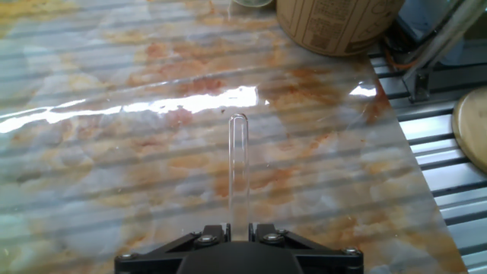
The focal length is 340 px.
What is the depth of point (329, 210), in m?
0.464
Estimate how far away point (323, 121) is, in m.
0.520
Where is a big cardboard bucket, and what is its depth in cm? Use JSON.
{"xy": [335, 27], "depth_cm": 50.6}
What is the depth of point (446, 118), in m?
0.537
